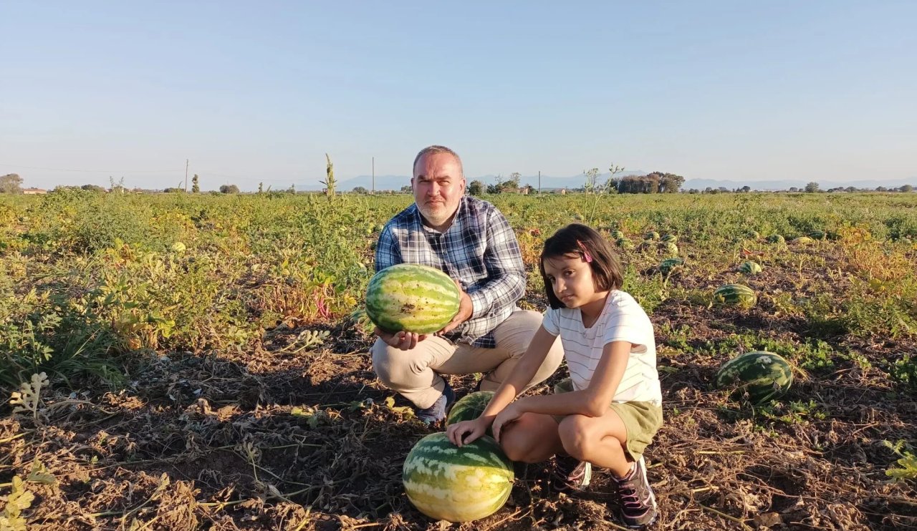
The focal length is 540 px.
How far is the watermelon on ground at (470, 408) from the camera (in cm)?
289.5
